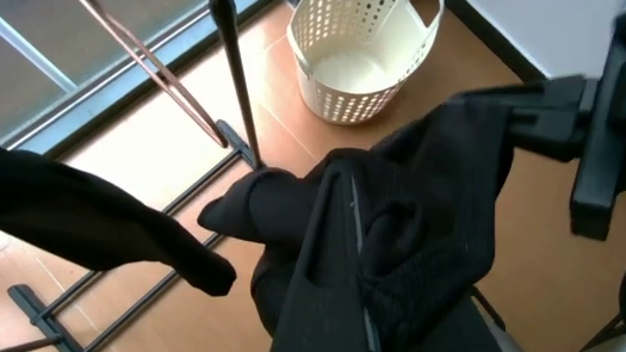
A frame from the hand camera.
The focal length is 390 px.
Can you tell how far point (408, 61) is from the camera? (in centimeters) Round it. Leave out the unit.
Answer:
124
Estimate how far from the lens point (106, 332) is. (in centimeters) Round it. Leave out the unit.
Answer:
111
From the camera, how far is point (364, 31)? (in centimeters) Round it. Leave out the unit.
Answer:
133
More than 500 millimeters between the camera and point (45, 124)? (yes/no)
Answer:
yes
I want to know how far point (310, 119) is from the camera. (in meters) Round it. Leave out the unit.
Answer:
1.34
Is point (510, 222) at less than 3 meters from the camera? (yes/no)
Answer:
yes
